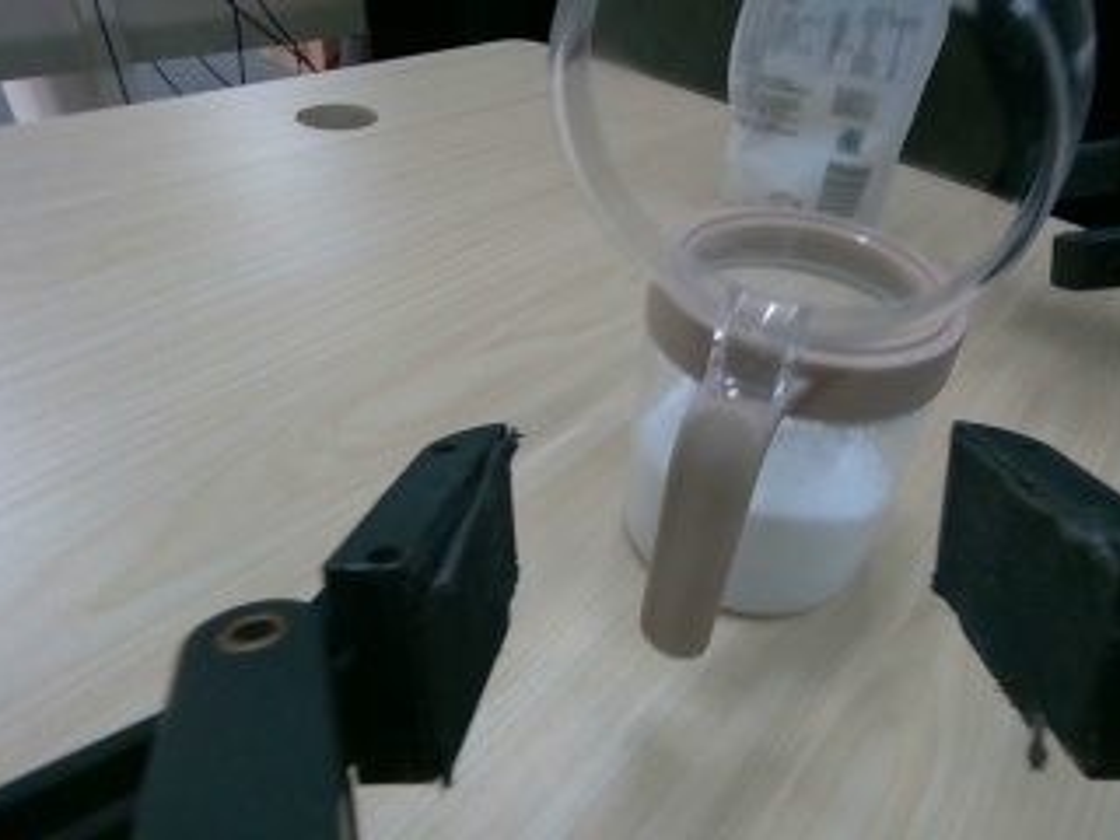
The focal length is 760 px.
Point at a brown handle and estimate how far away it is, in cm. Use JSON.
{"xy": [701, 526], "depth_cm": 15.2}
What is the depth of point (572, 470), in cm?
25.7
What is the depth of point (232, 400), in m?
0.26
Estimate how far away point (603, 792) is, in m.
0.18
